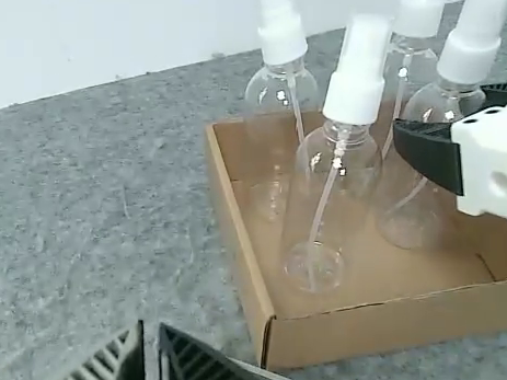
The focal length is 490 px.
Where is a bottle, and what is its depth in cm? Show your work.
Pixel: (338, 159)
Endpoints: (302, 144), (381, 162)
Size in the image = √((381 - 302)² + (162 - 144)²) = 81 px
True size ≈ 3.4 cm
Distance = focal length × true size / size in the image = 490 × 3.4 / 81 = 20.6 cm
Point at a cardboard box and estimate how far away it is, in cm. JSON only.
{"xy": [504, 283], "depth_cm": 20.4}
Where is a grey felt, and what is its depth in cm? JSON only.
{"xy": [18, 232], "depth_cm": 29.4}
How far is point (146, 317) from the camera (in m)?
0.251
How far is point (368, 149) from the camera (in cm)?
20.2
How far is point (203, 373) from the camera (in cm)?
10.7
